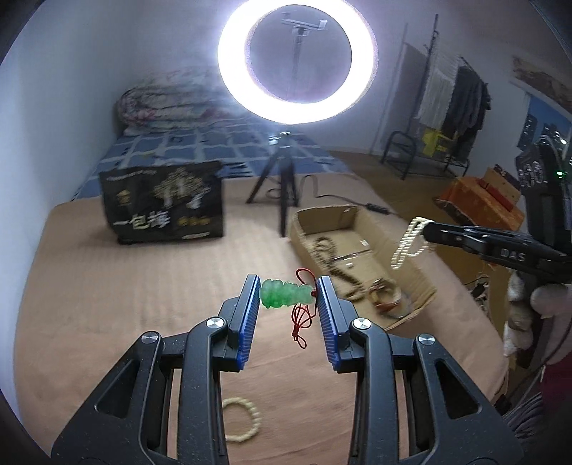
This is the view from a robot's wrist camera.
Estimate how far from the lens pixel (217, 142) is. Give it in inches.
Looks like 33.2 in.

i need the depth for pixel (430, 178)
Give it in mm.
2045 mm from the camera.

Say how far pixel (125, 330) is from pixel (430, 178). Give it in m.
approx 2.675 m

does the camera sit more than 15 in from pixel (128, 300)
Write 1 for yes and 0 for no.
0

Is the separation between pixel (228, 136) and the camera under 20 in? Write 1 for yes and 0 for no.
0

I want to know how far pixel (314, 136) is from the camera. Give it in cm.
Approximately 183.4 cm.

